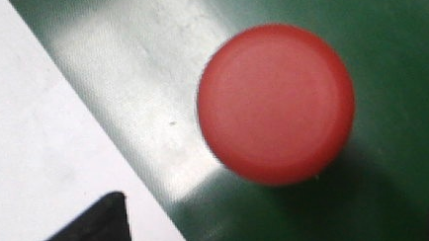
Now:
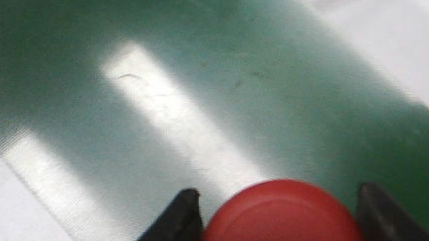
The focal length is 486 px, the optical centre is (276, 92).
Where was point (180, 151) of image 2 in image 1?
hidden
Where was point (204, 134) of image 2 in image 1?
hidden
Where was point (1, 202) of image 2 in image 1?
[46, 109]
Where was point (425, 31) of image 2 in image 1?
out of view
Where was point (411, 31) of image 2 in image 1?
out of view
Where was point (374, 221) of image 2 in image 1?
on the gripper
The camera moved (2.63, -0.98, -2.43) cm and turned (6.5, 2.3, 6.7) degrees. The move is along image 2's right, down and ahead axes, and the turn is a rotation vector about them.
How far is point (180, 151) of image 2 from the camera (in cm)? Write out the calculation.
Same point in image 1: hidden, so can't triangulate
Depth by eye ≈ 21.9 cm
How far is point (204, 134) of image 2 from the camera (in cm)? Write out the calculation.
Same point in image 1: hidden, so can't triangulate
Depth by eye ≈ 22.0 cm
